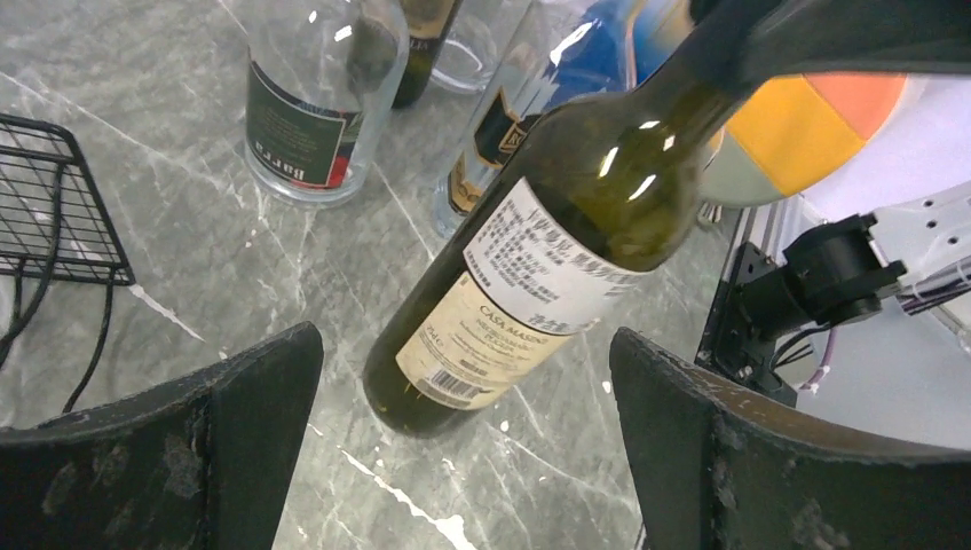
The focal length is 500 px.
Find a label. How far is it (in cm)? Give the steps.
Pixel: (301, 136)
Opposite edges: (246, 108), (348, 160)
Size in the image = sqrt((348 - 246)^2 + (160 - 108)^2) = 114 px
True size: about 7.1 cm
Distance from the camera = focal length * true size / size in the image = 500 * 7.1 / 114 = 31.1 cm
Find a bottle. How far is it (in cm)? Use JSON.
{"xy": [329, 50], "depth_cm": 27.4}
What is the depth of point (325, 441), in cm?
31.3
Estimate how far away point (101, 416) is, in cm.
7.9
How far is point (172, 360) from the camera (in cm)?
29.7
